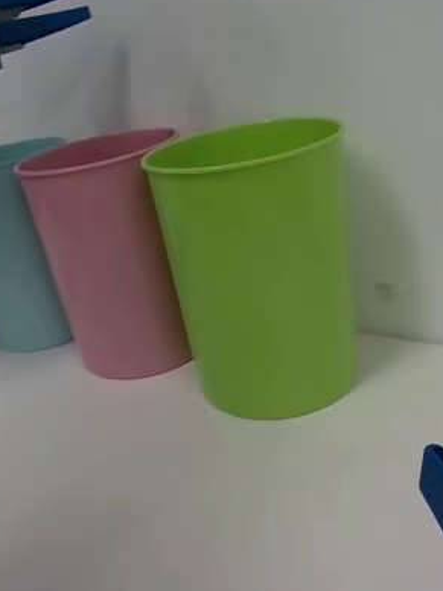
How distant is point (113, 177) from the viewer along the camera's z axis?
19.69 inches

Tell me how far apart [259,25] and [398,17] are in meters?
0.13

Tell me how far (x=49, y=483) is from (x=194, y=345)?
0.17 meters

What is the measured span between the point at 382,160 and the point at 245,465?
0.29 meters

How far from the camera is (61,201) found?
1.690 feet

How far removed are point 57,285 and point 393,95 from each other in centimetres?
36.4

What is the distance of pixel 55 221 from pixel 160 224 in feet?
0.34

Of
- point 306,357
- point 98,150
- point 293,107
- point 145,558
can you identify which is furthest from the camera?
point 98,150

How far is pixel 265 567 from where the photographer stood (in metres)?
0.38

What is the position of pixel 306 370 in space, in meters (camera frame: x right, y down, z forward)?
(0.070, 0.062, 0.499)

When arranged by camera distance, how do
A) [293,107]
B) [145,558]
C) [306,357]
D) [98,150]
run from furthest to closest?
[98,150] → [293,107] → [306,357] → [145,558]

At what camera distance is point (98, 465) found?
49.7 cm

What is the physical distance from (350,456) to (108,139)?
410mm

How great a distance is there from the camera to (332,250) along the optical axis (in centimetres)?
46.4

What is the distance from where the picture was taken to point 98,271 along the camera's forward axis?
0.55m

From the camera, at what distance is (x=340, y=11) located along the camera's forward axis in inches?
19.69

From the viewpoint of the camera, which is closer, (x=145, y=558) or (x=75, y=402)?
(x=145, y=558)

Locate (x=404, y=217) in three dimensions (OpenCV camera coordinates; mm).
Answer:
(166, -71, 551)

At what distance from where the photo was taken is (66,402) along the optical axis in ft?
1.94

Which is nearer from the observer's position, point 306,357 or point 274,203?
point 274,203

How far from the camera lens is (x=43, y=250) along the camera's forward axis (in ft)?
2.07

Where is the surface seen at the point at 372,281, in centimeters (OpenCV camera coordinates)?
(15.0, -1.4, 60.4)

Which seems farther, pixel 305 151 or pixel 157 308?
pixel 157 308
